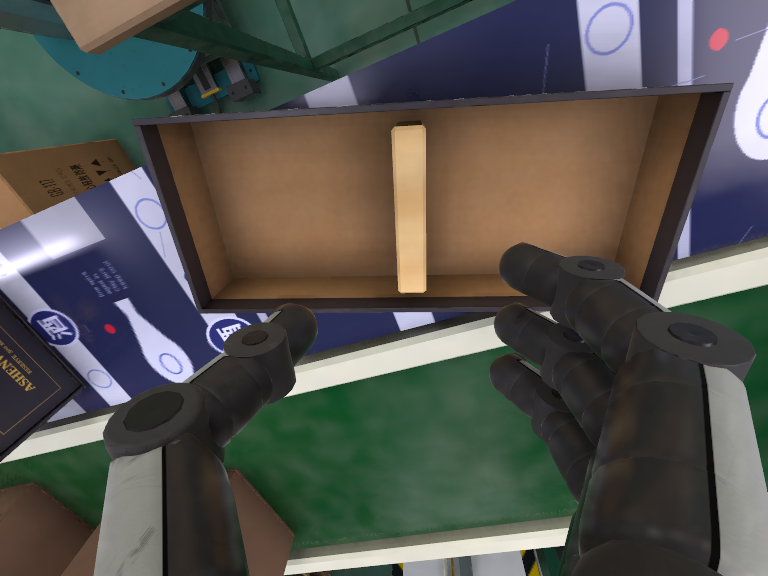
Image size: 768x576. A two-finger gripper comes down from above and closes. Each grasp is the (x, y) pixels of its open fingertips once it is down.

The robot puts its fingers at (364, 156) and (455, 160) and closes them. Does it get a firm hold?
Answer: Yes

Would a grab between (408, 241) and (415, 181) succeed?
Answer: No

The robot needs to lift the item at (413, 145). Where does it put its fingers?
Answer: [[381, 207], [440, 205]]

